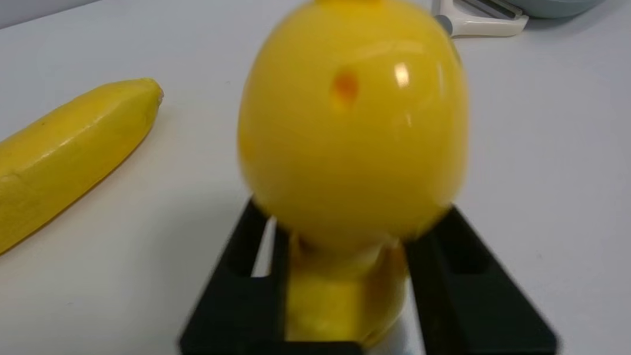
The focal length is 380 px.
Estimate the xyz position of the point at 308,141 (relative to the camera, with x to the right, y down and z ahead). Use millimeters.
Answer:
(-2, -8, 84)

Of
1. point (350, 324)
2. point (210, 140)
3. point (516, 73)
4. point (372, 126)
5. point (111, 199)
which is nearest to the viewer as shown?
point (372, 126)

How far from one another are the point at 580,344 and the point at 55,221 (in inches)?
9.50

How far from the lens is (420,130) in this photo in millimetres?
82

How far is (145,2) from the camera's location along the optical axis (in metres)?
0.298

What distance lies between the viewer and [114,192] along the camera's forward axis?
0.638 ft

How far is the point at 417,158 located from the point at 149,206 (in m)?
0.151

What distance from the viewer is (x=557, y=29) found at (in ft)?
0.876

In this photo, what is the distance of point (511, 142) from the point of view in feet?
0.689

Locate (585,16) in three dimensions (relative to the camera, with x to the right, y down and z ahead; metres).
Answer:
(0.197, -0.118, 0.276)

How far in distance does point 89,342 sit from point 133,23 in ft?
0.752

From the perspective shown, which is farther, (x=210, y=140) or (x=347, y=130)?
(x=210, y=140)

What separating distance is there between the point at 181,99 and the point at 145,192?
0.225 feet

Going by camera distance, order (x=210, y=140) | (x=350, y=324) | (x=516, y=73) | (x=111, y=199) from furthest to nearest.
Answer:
(x=516, y=73) → (x=210, y=140) → (x=111, y=199) → (x=350, y=324)

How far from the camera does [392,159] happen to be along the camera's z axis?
0.083 meters

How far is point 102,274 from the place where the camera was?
0.170 metres

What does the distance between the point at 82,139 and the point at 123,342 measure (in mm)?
93

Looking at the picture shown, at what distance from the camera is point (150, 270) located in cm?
17.1

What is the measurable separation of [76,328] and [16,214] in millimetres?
57

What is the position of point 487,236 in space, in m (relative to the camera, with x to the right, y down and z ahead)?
(0.080, 0.028, 0.178)

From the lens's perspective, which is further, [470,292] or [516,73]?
[516,73]

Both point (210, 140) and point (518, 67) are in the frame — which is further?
point (518, 67)

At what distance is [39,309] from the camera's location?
0.528ft
